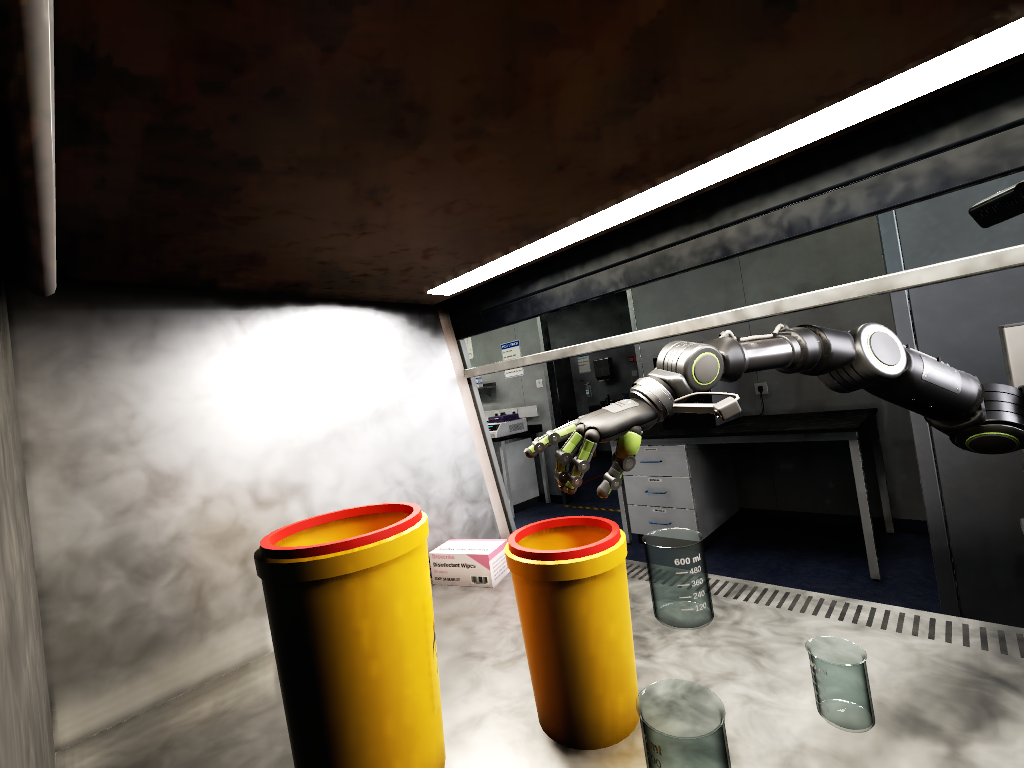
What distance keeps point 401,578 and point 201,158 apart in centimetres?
43.6

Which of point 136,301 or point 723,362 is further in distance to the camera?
point 136,301

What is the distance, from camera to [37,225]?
0.373 m

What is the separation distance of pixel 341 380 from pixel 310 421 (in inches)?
4.12

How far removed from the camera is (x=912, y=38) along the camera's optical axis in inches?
15.22

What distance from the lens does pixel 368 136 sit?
1.366 feet

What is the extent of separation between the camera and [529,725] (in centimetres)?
52.7

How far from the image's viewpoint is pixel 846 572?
2453mm

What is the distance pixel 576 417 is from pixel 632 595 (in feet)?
23.245

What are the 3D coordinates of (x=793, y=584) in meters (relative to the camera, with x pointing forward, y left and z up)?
(2.404, -1.497, -1.066)

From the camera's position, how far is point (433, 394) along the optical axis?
1.093 metres

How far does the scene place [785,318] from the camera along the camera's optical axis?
322.2 centimetres

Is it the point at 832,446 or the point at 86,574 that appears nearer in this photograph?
the point at 86,574

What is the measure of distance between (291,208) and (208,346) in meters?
0.384

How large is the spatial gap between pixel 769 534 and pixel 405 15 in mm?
3638

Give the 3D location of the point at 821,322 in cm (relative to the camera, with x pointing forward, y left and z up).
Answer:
(307.5, -210.6, 41.8)

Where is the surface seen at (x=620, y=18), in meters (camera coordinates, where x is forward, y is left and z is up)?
(0.322, -0.077, 0.260)

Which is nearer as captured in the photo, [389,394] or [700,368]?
[700,368]

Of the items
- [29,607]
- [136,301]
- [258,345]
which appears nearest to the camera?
[29,607]

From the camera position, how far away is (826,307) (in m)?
3.049

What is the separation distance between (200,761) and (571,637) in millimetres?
480

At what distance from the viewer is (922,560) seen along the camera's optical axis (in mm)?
2468

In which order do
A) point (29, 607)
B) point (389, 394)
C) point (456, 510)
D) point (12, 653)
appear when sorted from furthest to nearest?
point (456, 510), point (389, 394), point (29, 607), point (12, 653)
